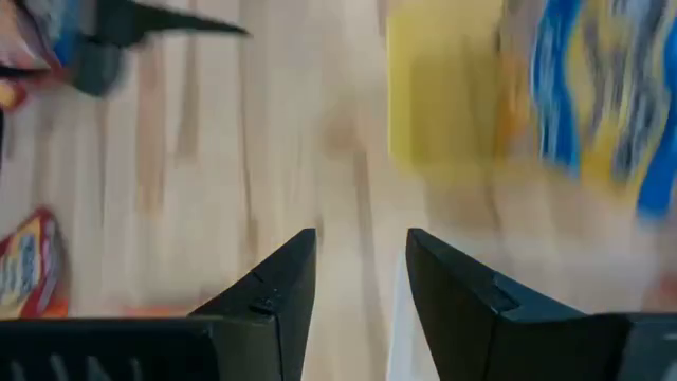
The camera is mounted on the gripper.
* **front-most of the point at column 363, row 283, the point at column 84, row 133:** point at column 363, row 283
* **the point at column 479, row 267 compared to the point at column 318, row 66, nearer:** point at column 479, row 267
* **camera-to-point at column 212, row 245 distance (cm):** 34
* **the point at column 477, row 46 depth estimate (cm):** 28
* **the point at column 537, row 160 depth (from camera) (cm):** 21
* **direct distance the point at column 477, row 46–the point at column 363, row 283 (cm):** 22
